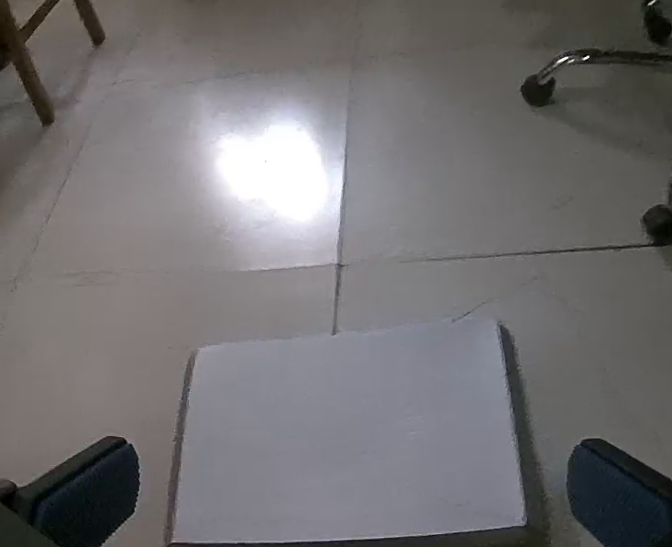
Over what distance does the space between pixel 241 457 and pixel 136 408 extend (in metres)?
0.280

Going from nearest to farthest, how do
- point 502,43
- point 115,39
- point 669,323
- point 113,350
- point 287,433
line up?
point 287,433
point 669,323
point 113,350
point 502,43
point 115,39

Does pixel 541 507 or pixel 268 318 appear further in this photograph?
pixel 268 318

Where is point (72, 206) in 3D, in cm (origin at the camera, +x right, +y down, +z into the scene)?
(-49.9, -12.7, 121.5)

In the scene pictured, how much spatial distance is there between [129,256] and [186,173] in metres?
0.205

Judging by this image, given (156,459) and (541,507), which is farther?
(156,459)

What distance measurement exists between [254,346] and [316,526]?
23.3cm

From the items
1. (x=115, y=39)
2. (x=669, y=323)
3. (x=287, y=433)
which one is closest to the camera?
(x=287, y=433)

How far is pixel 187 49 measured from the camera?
153.7 cm

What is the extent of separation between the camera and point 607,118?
1.133 metres

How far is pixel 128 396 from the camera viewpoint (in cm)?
91.5

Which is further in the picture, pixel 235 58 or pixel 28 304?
pixel 235 58

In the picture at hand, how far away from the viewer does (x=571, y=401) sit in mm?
798

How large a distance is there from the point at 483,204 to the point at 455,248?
0.103 meters

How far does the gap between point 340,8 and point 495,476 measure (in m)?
1.241

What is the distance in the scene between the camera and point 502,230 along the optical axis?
1000 millimetres

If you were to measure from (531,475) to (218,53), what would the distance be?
1164 millimetres

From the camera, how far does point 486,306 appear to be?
3.003 ft

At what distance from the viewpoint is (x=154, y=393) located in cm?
91.3

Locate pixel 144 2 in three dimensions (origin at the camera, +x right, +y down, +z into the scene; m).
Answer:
(-0.553, -0.780, 1.787)

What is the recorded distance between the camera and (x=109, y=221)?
1170mm

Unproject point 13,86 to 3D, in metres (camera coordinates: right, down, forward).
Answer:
(-0.863, -0.500, 1.618)

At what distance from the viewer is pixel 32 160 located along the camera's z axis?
135.4 cm
